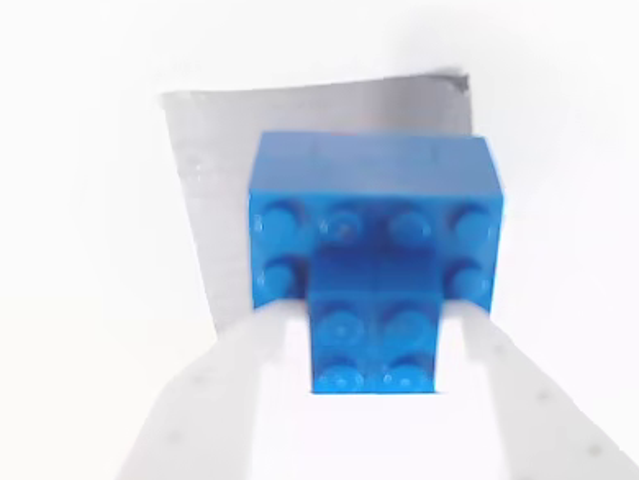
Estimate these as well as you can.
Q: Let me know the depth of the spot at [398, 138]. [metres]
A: 0.130 metres.
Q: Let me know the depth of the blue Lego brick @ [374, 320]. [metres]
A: 0.115 metres.
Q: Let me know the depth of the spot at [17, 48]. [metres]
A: 0.147 metres.
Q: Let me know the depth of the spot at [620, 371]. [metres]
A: 0.169 metres.
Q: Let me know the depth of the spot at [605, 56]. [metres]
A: 0.136 metres.
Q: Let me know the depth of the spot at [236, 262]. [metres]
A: 0.165 metres.
